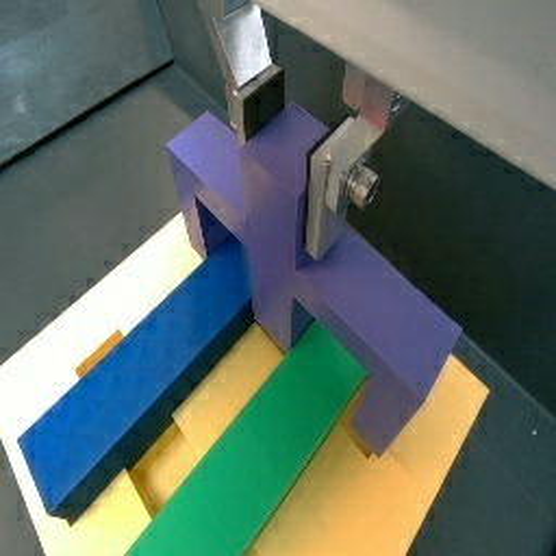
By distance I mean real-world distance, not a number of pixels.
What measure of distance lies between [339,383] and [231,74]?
12.8 cm

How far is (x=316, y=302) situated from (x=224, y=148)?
3.31 inches

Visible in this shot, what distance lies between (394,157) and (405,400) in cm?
19.2

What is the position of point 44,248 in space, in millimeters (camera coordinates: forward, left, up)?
(327, 221, 21)

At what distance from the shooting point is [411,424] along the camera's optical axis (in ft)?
0.67

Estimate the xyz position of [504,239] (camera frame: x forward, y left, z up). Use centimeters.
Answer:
(24.2, -16.8, 2.0)

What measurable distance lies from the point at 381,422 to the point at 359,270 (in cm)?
5.6

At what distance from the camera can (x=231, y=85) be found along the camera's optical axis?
0.13m

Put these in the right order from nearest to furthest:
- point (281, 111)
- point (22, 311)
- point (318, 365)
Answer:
point (281, 111) < point (318, 365) < point (22, 311)

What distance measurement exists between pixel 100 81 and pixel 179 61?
100 millimetres

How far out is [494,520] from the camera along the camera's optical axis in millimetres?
229

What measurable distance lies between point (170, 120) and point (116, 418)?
0.31 m

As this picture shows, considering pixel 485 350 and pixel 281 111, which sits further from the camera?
pixel 485 350

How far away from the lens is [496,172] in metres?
0.23

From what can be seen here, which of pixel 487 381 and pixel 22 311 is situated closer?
pixel 487 381

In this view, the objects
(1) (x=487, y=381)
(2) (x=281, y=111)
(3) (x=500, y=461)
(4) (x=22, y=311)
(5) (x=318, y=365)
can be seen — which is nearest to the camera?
(2) (x=281, y=111)

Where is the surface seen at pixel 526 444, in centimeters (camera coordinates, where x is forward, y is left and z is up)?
(25.0, -19.0, -9.3)

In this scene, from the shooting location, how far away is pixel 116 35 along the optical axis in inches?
16.62

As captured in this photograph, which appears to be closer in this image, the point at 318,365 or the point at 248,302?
the point at 318,365

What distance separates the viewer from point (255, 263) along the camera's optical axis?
0.570 feet

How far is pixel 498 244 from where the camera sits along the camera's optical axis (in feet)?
0.81

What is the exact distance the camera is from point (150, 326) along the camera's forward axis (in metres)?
0.20

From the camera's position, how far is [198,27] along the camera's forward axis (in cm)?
38.2
